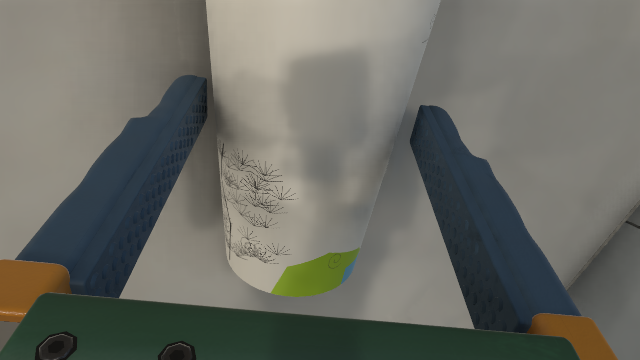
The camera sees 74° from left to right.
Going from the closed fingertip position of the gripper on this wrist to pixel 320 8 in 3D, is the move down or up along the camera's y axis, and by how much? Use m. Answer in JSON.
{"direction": "up", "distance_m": 0.017}

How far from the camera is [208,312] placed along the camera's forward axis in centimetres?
6.2

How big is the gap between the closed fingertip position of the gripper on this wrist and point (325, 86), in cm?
4.4

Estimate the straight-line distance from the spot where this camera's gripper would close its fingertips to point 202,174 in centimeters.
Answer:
6.3

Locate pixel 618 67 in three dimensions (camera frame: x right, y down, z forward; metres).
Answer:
(0.206, -0.077, 0.292)

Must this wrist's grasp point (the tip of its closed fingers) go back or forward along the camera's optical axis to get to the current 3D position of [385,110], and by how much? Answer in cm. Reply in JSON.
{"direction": "back", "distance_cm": 3.1}

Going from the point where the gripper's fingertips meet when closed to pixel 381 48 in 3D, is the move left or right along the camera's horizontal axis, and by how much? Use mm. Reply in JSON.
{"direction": "right", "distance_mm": 20}

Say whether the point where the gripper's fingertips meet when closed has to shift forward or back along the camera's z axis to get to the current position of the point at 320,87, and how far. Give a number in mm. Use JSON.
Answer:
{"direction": "back", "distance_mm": 44}

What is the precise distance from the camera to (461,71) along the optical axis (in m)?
0.23

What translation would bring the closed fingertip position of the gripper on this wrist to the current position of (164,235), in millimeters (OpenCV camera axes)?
(-69, 53, 31)

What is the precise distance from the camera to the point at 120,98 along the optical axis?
0.17 meters

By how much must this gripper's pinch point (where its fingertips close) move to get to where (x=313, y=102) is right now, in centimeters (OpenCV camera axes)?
(0.1, 0.4, -4.2)

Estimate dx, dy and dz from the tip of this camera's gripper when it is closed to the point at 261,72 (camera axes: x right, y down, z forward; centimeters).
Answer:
(-1.4, -0.4, -4.3)

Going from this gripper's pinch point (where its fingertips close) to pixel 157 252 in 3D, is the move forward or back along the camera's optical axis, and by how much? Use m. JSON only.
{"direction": "forward", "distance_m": 0.033}

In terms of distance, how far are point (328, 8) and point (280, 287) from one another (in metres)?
0.11

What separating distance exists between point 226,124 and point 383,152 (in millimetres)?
55

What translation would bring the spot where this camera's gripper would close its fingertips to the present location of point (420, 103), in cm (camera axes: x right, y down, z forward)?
(5.7, -1.5, 6.5)

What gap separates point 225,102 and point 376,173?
0.189ft

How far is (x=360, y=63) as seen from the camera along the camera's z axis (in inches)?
4.72

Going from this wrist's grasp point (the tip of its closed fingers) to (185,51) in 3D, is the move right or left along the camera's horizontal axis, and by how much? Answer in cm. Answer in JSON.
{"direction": "left", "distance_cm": 5.1}
